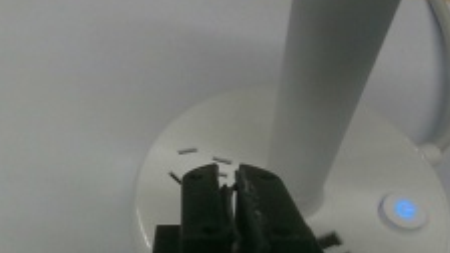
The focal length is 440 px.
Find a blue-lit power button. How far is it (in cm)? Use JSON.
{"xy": [402, 209], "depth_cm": 15.6}
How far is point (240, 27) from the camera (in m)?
0.264
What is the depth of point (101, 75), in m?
0.243
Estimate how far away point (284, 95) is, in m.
0.120
